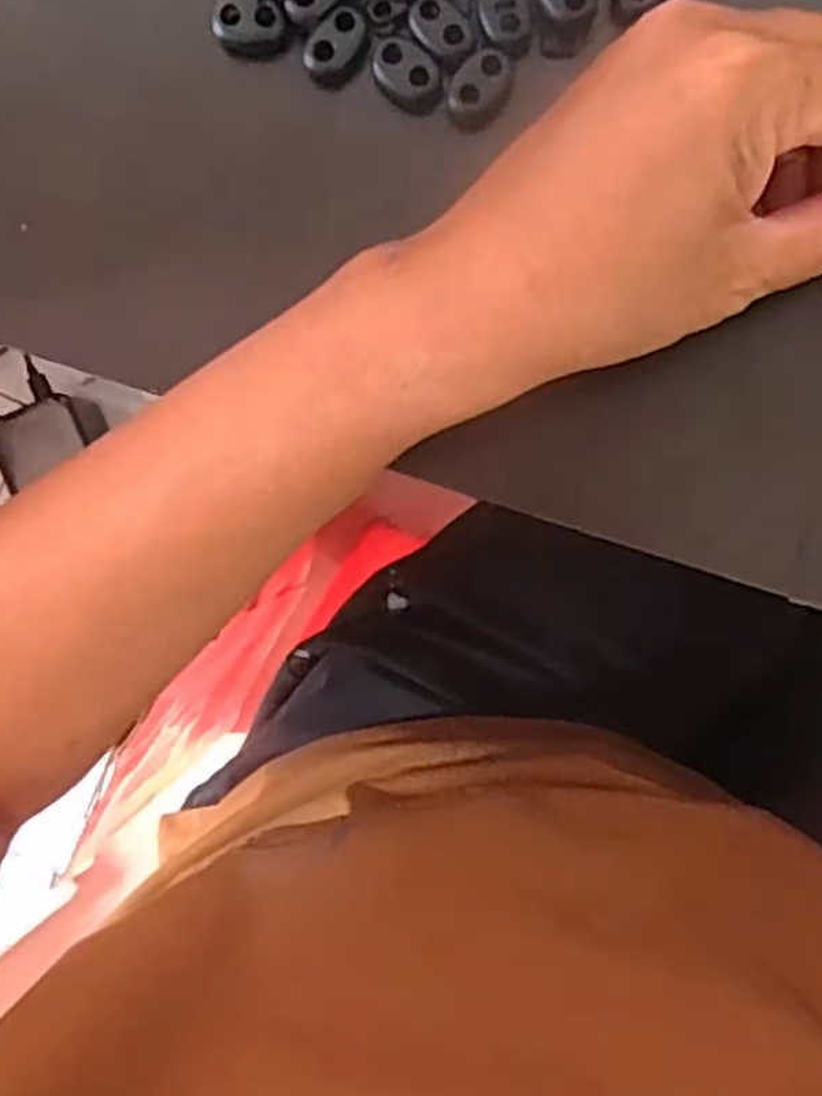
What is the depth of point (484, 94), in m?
0.271
